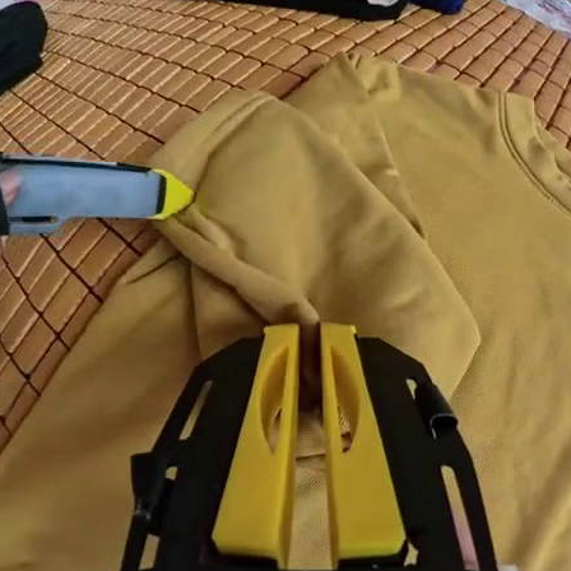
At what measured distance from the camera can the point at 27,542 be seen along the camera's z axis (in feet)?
0.522

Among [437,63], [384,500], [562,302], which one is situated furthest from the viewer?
[437,63]

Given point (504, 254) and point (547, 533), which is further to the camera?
point (504, 254)

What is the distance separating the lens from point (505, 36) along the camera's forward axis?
31.7cm

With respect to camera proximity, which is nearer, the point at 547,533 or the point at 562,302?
the point at 547,533

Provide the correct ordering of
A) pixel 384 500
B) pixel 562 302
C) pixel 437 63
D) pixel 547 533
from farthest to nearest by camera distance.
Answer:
pixel 437 63
pixel 562 302
pixel 547 533
pixel 384 500

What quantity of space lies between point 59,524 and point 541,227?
38.0 cm

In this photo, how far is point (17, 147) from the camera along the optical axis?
0.307m

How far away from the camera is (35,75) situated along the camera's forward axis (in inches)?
14.46

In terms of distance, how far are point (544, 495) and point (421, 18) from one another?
0.464 metres

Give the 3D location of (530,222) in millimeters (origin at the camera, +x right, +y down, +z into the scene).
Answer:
(173, -49, 216)

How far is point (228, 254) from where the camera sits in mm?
193

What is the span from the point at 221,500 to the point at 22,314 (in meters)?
0.248

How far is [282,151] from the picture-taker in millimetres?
217

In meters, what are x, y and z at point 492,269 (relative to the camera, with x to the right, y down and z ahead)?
(0.133, -0.013, 0.206)

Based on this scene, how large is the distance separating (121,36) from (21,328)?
0.367 meters

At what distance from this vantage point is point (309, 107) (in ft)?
0.816

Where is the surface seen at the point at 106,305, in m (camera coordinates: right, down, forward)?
(-0.115, 0.010, 0.213)

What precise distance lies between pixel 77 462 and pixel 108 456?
0.080 feet

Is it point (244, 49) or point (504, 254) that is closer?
point (504, 254)

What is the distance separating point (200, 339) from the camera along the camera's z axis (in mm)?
190

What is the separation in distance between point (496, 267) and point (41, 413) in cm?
31.1

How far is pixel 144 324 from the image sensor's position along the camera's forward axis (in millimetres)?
206
